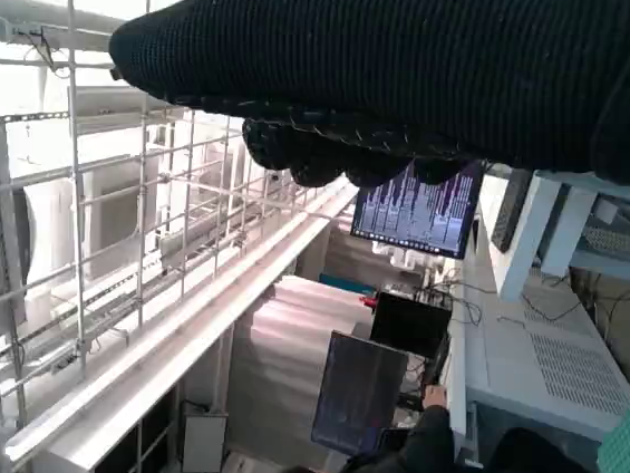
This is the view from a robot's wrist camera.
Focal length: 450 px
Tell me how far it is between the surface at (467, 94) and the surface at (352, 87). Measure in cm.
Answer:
1.5
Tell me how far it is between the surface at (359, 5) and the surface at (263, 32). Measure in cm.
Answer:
1.4
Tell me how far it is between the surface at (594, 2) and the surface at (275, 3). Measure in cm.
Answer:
4.0
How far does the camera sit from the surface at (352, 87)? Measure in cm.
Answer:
6.2
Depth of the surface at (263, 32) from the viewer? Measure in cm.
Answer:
6.4
